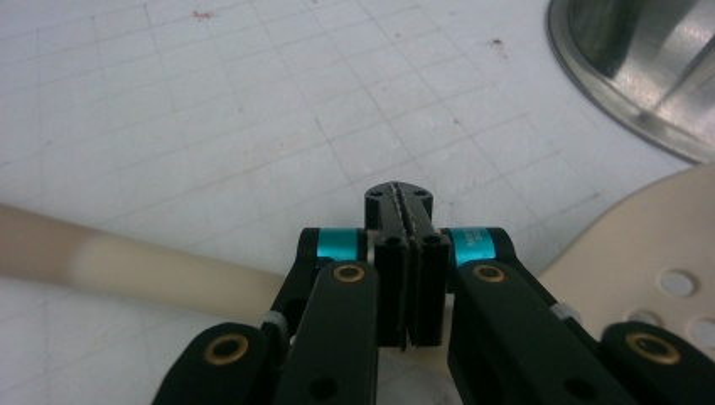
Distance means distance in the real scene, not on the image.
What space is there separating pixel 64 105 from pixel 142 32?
0.05 meters

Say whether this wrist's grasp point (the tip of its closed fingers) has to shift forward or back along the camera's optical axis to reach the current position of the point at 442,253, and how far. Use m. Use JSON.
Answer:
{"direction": "back", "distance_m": 0.043}

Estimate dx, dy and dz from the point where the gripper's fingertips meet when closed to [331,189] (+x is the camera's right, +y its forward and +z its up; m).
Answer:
(-0.017, 0.009, 0.010)

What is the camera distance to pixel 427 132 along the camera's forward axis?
0.13 m

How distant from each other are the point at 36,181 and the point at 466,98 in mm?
157

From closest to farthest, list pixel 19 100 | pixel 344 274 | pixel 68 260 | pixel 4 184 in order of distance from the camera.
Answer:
1. pixel 344 274
2. pixel 68 260
3. pixel 4 184
4. pixel 19 100

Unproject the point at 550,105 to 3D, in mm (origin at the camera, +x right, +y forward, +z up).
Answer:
(74, 140, 37)

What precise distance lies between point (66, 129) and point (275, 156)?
82 millimetres

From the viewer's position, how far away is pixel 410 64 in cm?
15.3

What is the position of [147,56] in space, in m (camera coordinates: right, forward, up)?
(-0.091, 0.158, 0.063)

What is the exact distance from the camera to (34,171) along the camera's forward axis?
0.13m

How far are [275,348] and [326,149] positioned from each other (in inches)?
3.21

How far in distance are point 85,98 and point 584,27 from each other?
21.1 centimetres

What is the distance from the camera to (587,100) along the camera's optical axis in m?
0.14

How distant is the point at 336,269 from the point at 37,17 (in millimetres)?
208

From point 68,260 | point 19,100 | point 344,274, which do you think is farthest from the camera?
point 19,100

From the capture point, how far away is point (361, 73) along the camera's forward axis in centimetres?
15.1

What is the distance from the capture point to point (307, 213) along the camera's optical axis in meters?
0.12

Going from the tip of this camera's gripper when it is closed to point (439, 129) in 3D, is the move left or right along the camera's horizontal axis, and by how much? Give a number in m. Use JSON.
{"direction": "right", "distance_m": 0.021}

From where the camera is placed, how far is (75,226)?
0.11 meters

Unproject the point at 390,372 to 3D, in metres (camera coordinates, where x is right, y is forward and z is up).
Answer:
(0.008, 0.092, -0.043)

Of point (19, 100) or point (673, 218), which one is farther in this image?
point (19, 100)

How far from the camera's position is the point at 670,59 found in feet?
0.47

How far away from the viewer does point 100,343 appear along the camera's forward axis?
0.10 m

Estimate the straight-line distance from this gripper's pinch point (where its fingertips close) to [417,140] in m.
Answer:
0.04

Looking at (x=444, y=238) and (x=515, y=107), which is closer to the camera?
(x=444, y=238)
